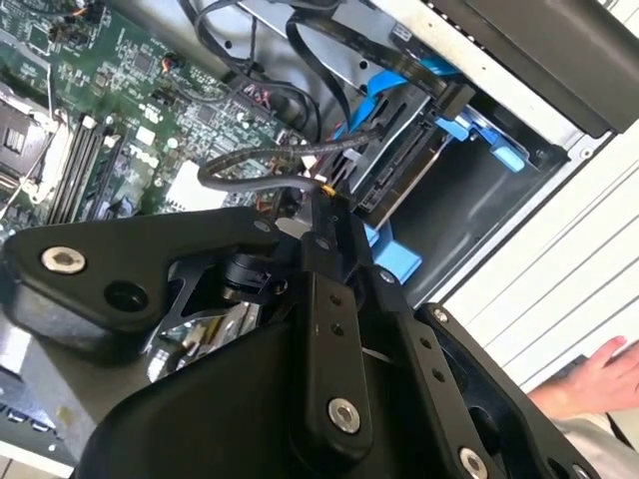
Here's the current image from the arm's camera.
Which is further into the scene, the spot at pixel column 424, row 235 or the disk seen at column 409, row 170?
spot at pixel column 424, row 235
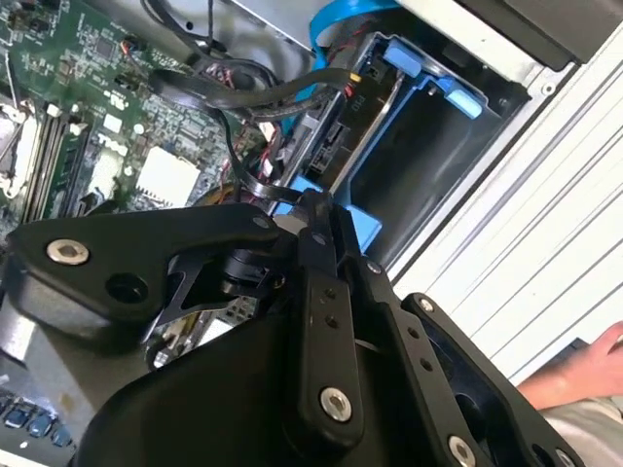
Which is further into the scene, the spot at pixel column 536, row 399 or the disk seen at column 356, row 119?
spot at pixel column 536, row 399
